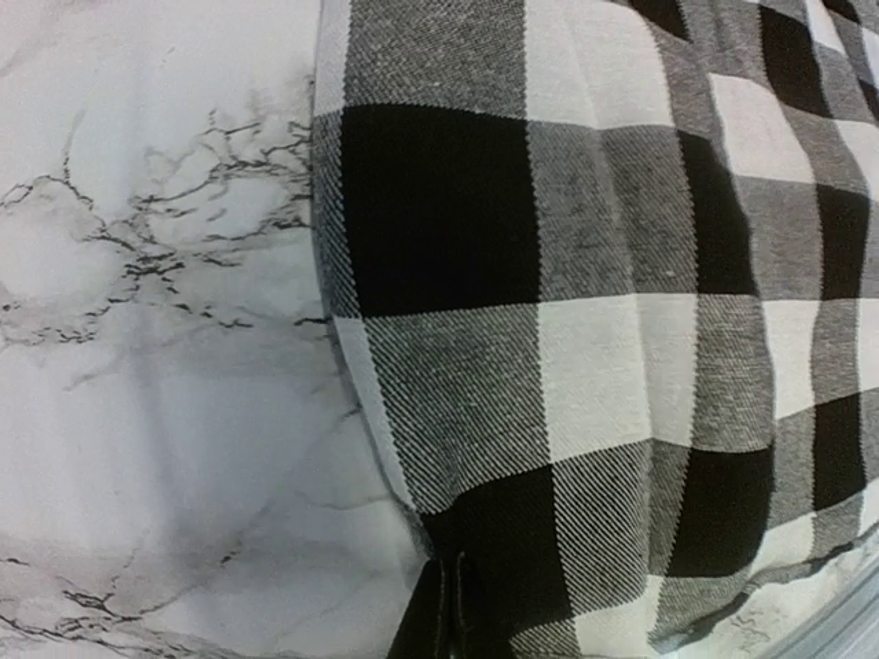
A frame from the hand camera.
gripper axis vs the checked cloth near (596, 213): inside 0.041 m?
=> no
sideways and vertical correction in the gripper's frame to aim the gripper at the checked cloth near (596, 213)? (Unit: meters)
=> 0.033 m to the right, 0.071 m up
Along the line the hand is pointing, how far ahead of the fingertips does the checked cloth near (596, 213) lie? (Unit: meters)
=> 0.041 m
